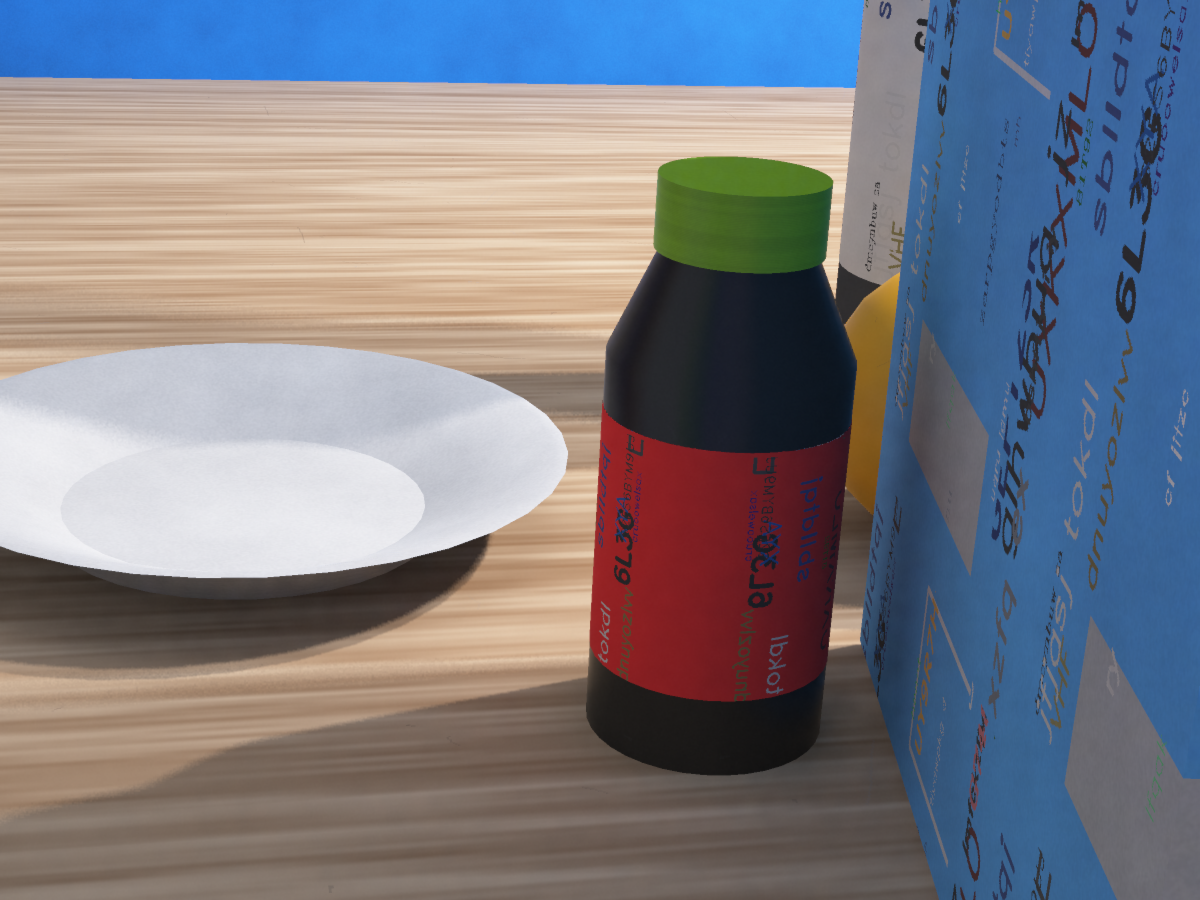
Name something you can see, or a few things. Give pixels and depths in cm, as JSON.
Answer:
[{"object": "bottle", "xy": [722, 476], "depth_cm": 33.1}]

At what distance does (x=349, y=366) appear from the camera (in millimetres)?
503

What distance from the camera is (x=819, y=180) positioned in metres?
0.335

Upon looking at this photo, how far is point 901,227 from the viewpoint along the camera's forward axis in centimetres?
50.5

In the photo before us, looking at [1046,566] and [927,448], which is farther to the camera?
[927,448]

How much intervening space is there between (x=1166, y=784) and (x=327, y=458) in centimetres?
29.9

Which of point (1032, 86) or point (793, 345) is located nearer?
point (1032, 86)

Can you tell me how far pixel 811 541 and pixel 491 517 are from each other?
0.094 metres

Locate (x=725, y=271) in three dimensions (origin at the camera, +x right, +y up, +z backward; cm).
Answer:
(2.1, 3.0, -32.7)

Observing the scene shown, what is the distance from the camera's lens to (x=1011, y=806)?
272mm

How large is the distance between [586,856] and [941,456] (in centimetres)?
8.9

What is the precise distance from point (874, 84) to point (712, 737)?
21.8cm

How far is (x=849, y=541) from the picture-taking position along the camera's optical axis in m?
0.455

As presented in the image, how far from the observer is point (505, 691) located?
377 millimetres

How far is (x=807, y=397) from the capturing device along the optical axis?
33.0 centimetres

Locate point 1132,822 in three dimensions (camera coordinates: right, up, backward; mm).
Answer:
(59, -41, -218)

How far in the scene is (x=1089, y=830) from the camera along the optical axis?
0.769 feet

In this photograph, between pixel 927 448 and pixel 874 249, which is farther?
pixel 874 249
